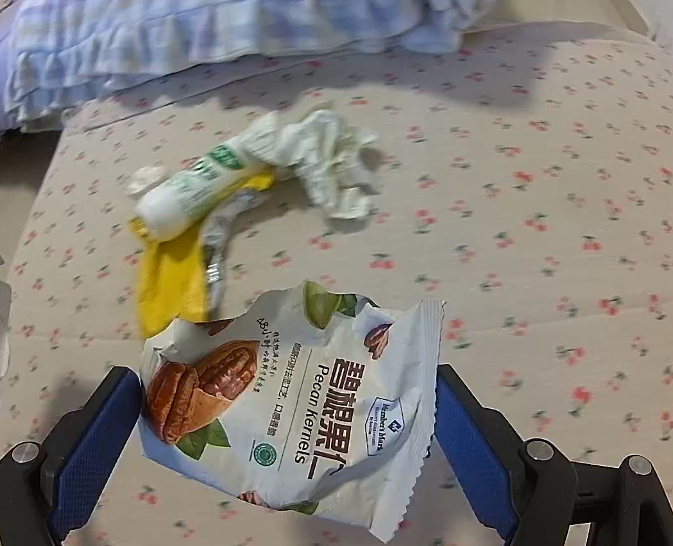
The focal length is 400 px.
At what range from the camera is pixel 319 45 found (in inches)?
11.85

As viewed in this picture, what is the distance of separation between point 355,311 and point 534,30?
16.08 inches

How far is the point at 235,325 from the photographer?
0.112m

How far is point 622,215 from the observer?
23.7cm

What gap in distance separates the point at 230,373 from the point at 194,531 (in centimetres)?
16.2

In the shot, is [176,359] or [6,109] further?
[6,109]

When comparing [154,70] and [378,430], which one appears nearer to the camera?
[378,430]

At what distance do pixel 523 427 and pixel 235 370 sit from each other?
173mm

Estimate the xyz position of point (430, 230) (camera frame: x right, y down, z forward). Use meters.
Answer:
(0.062, -0.028, 0.256)

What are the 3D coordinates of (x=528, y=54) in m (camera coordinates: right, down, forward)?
(0.201, -0.215, 0.320)

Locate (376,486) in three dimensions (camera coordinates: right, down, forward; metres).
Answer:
(0.013, 0.059, 0.098)

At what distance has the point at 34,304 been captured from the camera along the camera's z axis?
0.913 feet

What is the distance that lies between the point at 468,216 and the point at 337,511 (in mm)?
210

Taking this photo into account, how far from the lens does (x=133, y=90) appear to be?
369 mm

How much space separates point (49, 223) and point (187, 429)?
1.126 feet

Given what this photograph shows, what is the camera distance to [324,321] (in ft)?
0.377

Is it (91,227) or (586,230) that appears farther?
(91,227)

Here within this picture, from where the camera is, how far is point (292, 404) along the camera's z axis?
0.335ft

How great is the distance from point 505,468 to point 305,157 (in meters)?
0.220

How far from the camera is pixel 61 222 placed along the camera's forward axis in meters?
0.316

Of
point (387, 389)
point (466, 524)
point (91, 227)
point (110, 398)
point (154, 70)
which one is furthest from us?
point (154, 70)

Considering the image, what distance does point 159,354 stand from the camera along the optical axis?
106 mm

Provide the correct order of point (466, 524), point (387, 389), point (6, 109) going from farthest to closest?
point (6, 109), point (466, 524), point (387, 389)
